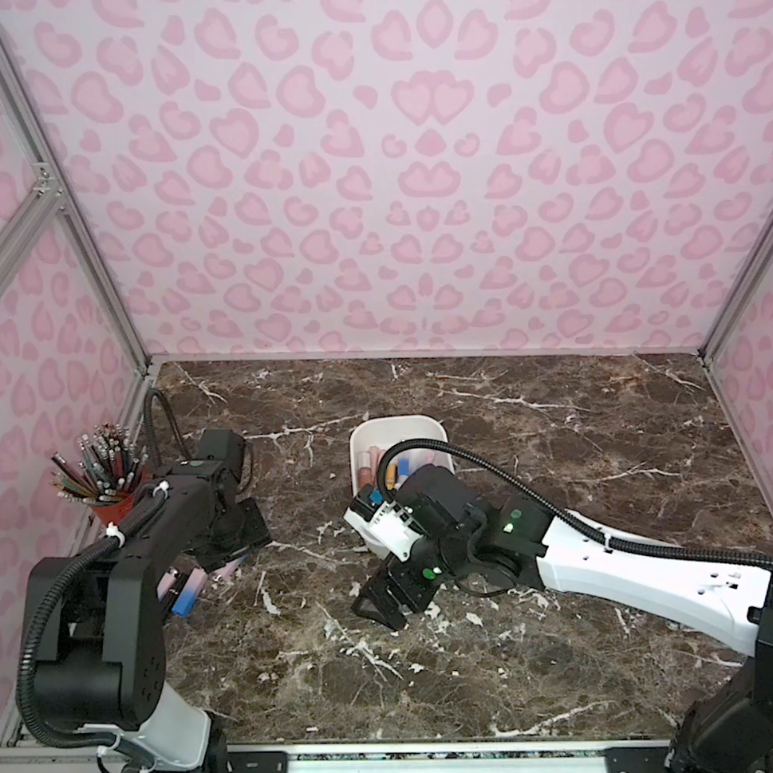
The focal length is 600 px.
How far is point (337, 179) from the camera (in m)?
0.990
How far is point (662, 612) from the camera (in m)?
0.504
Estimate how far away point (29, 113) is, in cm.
87.0
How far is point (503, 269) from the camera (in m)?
1.125
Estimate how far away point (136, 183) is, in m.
0.987
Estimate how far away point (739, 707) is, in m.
0.531
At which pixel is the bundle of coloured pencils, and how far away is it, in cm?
(106, 455), 86.9 cm
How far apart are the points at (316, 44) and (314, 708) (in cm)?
92.2
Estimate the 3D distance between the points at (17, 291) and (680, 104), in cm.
104.1
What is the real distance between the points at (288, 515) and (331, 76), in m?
0.687
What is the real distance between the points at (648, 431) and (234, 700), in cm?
83.4
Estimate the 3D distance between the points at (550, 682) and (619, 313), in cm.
72.5
